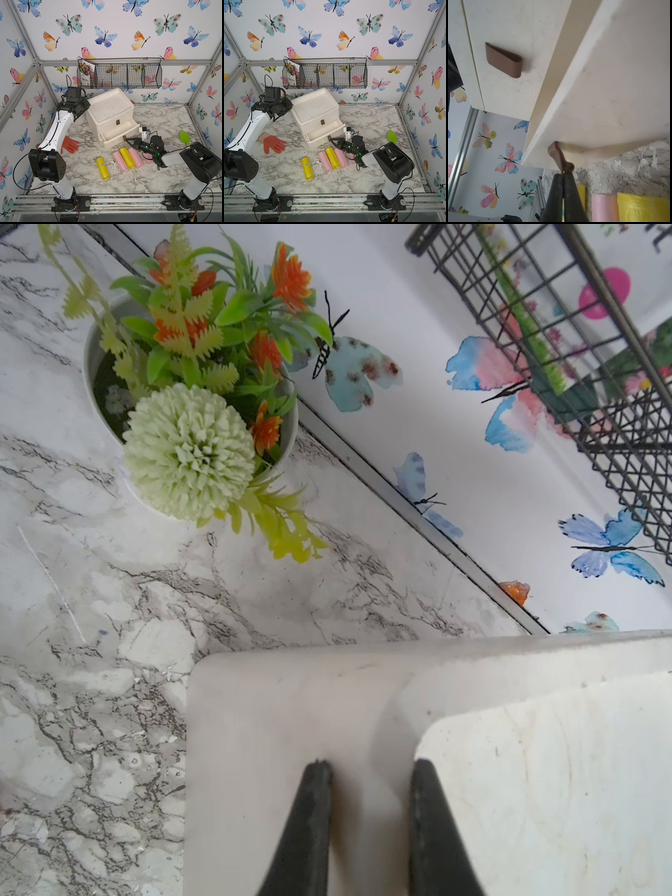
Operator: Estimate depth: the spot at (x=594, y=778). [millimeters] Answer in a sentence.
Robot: That's 185 mm.
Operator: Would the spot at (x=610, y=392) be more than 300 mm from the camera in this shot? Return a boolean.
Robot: false
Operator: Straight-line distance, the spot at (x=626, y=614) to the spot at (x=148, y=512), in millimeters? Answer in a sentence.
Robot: It's about 577 mm.
